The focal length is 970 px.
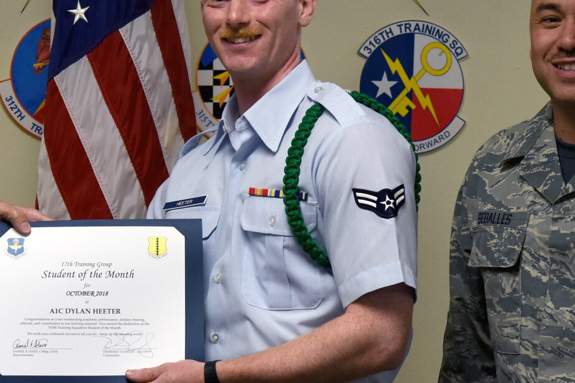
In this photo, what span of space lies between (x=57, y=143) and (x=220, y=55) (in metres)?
0.82

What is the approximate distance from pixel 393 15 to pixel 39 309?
4.90 feet

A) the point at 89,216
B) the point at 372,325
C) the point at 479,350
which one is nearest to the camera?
the point at 372,325

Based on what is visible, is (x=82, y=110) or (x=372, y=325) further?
(x=82, y=110)

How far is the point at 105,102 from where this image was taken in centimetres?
251

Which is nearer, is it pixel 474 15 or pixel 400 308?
pixel 400 308

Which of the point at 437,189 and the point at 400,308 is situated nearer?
the point at 400,308

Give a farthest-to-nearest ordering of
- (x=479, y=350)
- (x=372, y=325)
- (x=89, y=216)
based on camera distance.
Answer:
(x=89, y=216), (x=479, y=350), (x=372, y=325)

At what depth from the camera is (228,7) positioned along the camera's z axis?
1.80m

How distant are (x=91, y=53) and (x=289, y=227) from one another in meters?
1.02

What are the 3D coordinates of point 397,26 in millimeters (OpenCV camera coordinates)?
(318, -477, 2808)

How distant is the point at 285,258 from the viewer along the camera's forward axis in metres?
1.73

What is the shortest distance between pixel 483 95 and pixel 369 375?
1318 millimetres

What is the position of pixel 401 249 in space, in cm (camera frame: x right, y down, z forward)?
(19, 10, 166)

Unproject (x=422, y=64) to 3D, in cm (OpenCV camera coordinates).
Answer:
(39, -37, 281)

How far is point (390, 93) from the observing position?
282 centimetres

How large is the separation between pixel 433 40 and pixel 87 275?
1.43m

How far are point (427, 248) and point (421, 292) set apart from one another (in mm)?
128

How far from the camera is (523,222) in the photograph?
180cm

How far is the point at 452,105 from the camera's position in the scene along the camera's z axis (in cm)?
282

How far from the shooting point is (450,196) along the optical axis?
2823 mm

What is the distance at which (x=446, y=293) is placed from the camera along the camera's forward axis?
2.82m

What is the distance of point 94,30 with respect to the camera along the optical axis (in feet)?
8.20
